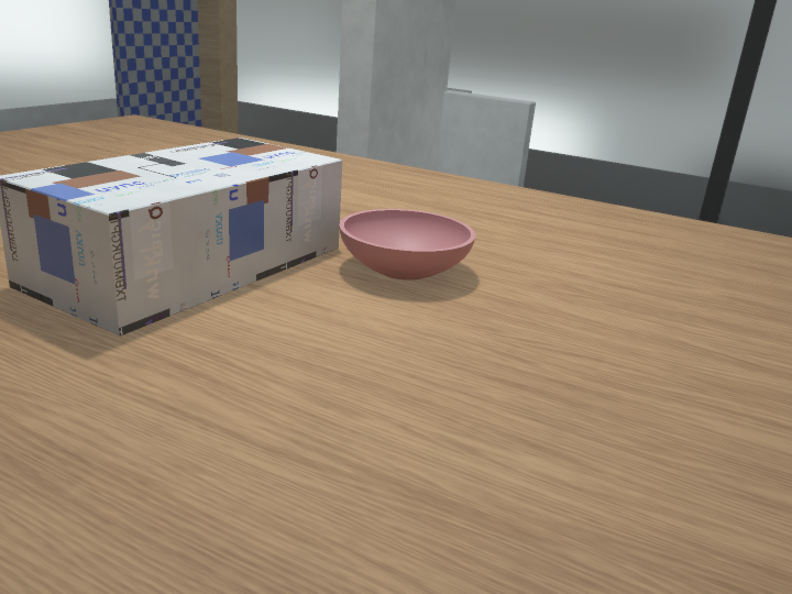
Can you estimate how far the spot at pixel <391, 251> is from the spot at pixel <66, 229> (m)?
0.21 m.
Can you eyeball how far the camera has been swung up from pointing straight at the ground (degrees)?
67 degrees.
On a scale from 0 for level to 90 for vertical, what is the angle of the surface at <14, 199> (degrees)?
90 degrees.
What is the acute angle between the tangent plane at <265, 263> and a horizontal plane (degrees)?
90 degrees.
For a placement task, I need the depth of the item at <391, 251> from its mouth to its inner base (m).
0.03 m.
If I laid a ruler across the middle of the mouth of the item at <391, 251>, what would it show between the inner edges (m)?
0.10 m.
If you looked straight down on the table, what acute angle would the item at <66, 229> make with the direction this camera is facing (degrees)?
30 degrees.
